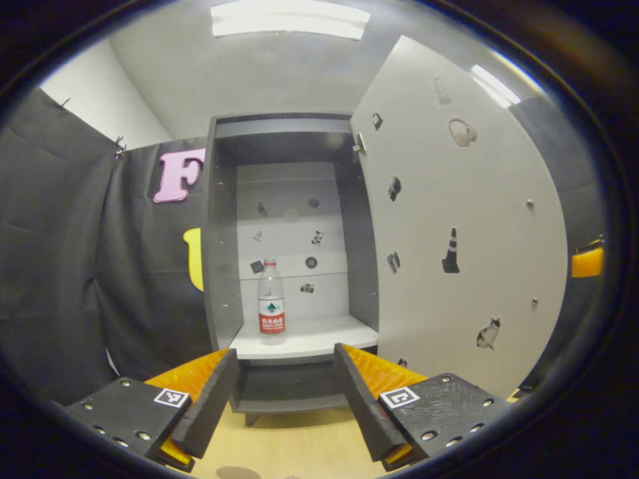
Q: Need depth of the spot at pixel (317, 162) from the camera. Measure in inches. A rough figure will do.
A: approx. 31 in
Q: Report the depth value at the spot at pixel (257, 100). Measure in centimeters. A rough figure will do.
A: approx. 197 cm
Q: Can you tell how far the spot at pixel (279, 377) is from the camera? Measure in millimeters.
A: approx. 582 mm
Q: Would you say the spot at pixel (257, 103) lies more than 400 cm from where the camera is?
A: no
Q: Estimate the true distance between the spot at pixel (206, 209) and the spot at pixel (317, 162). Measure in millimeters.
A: approx. 542 mm
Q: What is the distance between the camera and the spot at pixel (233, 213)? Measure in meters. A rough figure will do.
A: approx. 0.65 m
